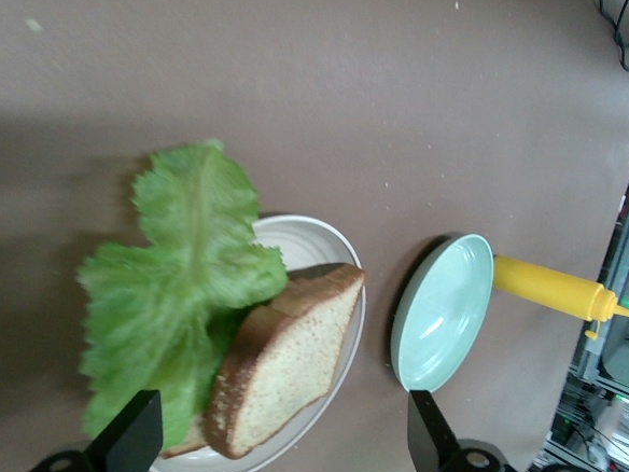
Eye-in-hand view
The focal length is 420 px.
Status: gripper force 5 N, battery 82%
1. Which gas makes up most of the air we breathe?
Nitrogen
2. I want to know how far the surface at (x=298, y=402) is from the leaf at (x=179, y=290). [centimetres] No need to be exact.
12
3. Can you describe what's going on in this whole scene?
A large green lettuce leaf and slices of bread are on a white plate on a brownish-grey table. Next to it are a pale green dish and a yellow squeeze bottle. Two black gripper fingers show at the bottom edge, and some clutter is visible beyond the table on the right.
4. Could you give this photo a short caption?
Making a sandwich with lettuce
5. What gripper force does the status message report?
The reported gripper force is 5 N.
